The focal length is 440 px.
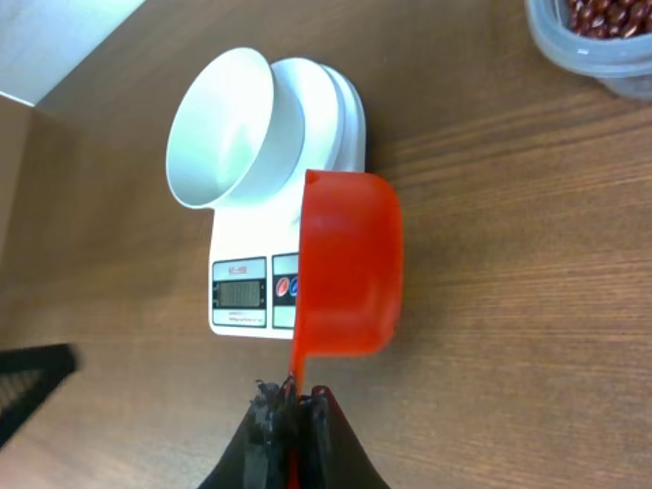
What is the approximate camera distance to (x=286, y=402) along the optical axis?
0.08 m

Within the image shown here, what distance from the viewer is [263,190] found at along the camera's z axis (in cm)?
30.7

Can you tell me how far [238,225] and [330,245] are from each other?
10.57 inches

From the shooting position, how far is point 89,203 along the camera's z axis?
2.116 ft

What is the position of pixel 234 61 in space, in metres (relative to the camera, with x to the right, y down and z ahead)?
(-0.068, -0.136, 0.325)

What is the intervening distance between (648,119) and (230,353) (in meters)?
0.33

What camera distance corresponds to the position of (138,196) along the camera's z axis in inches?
21.69

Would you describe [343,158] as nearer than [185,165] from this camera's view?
Yes

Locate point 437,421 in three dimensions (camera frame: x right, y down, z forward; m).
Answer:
(0.064, 0.103, 0.259)

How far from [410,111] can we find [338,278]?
9.42 inches

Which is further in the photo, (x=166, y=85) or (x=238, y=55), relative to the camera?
(x=166, y=85)

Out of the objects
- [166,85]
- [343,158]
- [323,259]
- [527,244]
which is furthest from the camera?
[166,85]

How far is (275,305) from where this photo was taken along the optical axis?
1.099 feet

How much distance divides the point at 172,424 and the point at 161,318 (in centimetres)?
10.9

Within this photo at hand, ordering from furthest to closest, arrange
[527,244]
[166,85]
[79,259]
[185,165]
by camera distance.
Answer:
[79,259] → [166,85] → [185,165] → [527,244]

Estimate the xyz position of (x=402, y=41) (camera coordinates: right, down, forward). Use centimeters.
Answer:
(5.7, -15.3, 33.5)

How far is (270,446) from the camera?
0.07 m

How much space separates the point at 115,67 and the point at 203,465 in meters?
0.62

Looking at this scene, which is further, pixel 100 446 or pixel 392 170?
pixel 100 446

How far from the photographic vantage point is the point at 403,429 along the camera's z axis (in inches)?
10.64

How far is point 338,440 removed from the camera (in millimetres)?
68

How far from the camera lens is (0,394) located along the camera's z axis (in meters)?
0.23

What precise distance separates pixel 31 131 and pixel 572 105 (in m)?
1.05
